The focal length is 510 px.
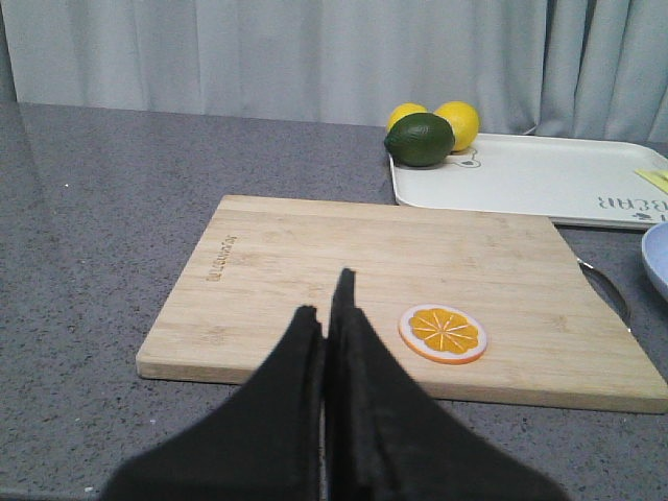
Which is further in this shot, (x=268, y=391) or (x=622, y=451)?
(x=622, y=451)

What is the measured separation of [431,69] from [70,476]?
2.253ft

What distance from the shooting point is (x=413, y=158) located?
2.088ft

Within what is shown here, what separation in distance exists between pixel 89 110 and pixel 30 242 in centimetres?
42.1

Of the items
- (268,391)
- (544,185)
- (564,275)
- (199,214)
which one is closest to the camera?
(268,391)

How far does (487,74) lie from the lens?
0.780 m

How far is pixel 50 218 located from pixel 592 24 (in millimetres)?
741

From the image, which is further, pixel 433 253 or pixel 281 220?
pixel 281 220

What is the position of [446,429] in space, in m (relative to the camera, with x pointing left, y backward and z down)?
(-0.016, -0.072, 0.028)

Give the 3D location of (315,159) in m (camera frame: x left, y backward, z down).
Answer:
(0.025, -0.674, -0.090)

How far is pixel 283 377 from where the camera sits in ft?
0.282

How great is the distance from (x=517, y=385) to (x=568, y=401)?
0.110ft

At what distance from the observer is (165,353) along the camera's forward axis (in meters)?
0.321

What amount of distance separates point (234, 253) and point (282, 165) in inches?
9.64

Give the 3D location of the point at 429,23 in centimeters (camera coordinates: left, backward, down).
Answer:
(-13.6, -73.9, -29.3)

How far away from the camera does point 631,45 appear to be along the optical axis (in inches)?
29.39

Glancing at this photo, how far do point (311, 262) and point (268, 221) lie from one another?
78mm

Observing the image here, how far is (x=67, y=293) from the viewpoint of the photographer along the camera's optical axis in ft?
1.291

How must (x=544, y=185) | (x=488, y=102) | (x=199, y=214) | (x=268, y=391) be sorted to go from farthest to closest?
(x=488, y=102)
(x=544, y=185)
(x=199, y=214)
(x=268, y=391)

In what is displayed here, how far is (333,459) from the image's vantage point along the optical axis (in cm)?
9.6

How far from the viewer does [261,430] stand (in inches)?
2.69

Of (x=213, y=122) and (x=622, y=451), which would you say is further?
(x=213, y=122)

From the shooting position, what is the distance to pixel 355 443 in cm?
7.5
